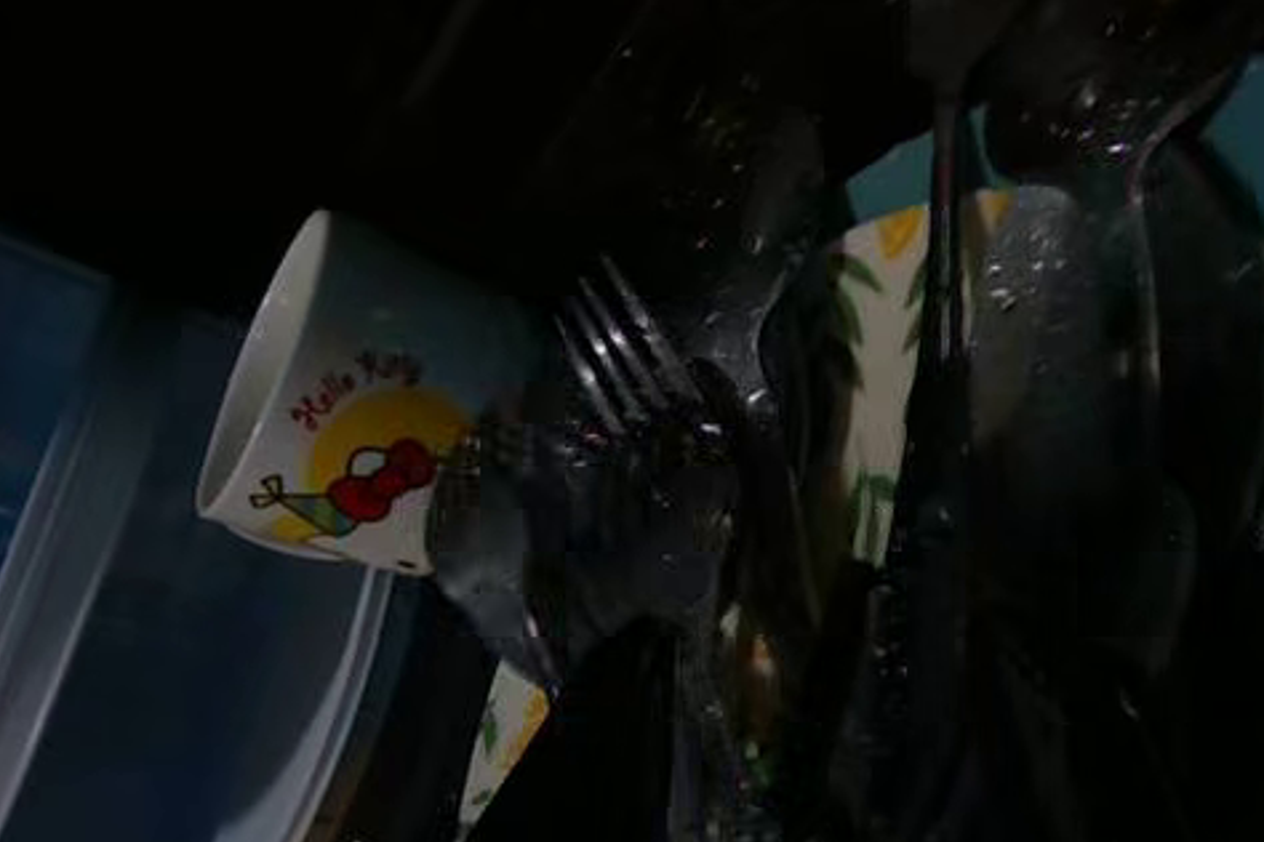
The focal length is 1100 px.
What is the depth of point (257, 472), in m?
0.26
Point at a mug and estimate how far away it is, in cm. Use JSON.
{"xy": [377, 350], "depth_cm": 25.3}
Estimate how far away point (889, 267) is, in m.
0.15
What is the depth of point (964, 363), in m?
0.13
